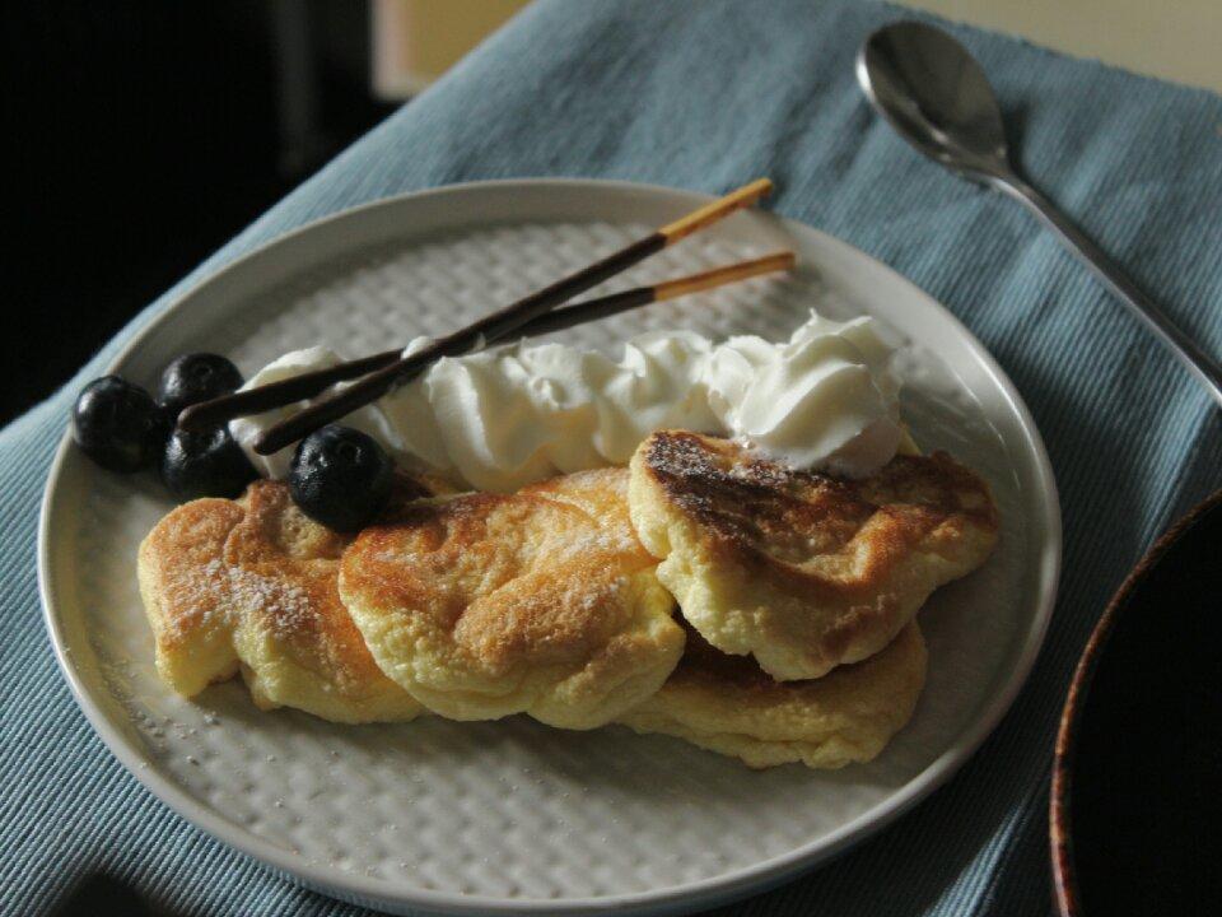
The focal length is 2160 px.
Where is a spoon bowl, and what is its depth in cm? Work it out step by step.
Pixel: (934, 97)
Endpoints: (875, 32), (1003, 172)
Size in the image = sqrt((1003 - 875)^2 + (172 - 32)^2) = 190 px
True size ≈ 4.8 cm
Depth = focal length * true size / size in the image = 2160 * 4.8 / 190 = 54.6 cm
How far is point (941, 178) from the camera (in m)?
0.530
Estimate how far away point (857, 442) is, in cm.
42.1
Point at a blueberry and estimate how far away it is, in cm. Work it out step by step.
Pixel: (340, 478)
Endpoints: (304, 438), (376, 515)
Size in the image = sqrt((376 - 304)^2 + (515 - 438)^2) = 105 px
True size ≈ 2.0 cm
Depth = focal length * true size / size in the image = 2160 * 2.0 / 105 = 41.1 cm
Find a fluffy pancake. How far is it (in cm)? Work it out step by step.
Pixel: (802, 548)
Endpoints: (637, 530), (983, 561)
Size in the image = sqrt((983 - 637)^2 + (561 - 530)^2) = 347 px
True size ≈ 6.5 cm
Depth = focal length * true size / size in the image = 2160 * 6.5 / 347 = 40.5 cm
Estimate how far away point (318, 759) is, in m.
0.396
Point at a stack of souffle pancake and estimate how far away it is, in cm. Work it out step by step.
Pixel: (584, 596)
Endpoints: (145, 609), (979, 564)
Size in the image = sqrt((979 - 145)^2 + (609 - 564)^2) = 835 px
True size ≈ 15.4 cm
Depth = focal length * true size / size in the image = 2160 * 15.4 / 835 = 39.8 cm
